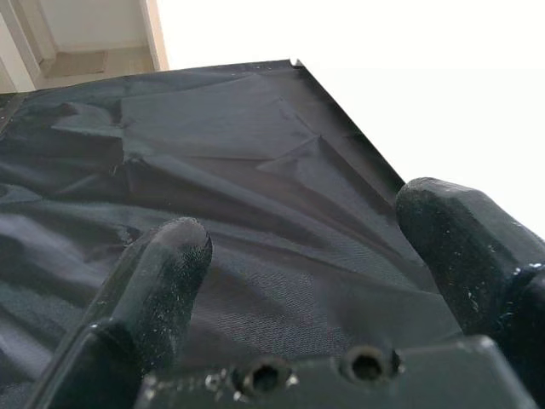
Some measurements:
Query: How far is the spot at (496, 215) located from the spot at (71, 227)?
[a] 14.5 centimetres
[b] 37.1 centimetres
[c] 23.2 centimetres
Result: c
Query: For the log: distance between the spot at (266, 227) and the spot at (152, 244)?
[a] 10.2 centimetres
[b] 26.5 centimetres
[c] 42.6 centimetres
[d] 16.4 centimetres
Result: d
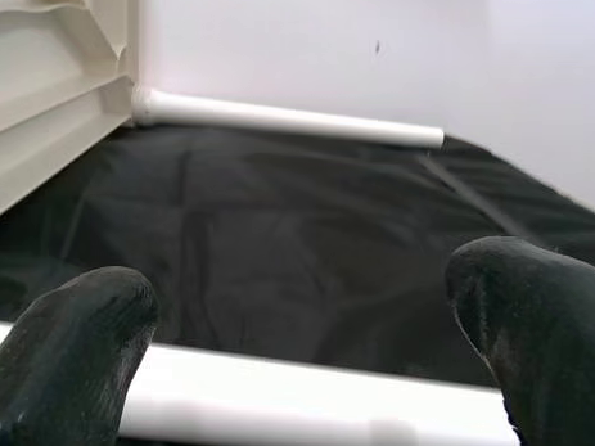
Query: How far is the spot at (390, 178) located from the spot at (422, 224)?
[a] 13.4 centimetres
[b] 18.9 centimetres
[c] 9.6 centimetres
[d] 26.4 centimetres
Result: c
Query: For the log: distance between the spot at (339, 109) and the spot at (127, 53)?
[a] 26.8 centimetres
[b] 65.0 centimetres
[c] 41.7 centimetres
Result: a
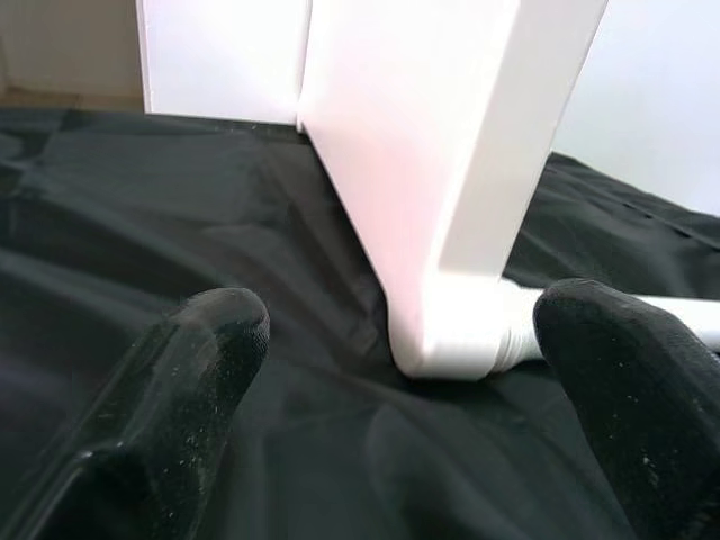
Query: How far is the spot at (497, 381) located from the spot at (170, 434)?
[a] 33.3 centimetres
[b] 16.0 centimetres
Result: b
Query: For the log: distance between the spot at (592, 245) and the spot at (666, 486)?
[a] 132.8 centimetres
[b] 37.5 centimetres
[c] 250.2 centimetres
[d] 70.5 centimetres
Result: b
